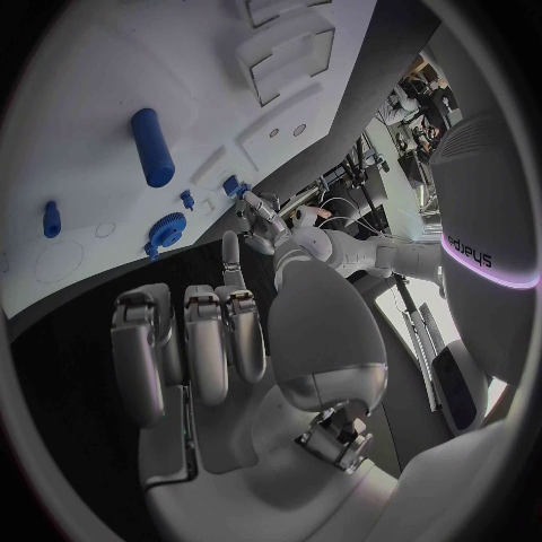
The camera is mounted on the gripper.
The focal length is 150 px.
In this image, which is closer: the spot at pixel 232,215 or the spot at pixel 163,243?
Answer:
the spot at pixel 163,243
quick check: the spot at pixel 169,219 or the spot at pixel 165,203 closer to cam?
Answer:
the spot at pixel 165,203
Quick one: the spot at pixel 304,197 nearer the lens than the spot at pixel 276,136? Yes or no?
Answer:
no
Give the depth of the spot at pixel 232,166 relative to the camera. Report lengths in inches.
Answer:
7.0 inches
